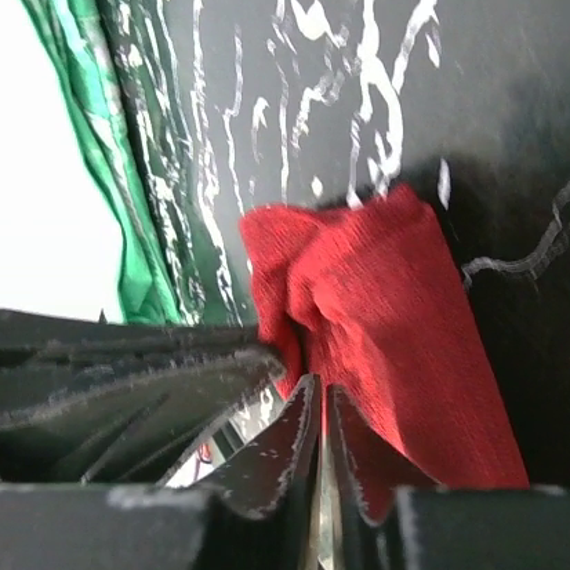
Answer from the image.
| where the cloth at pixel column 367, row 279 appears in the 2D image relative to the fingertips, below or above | above |
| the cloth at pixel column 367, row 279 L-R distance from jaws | right 0.4 inches |
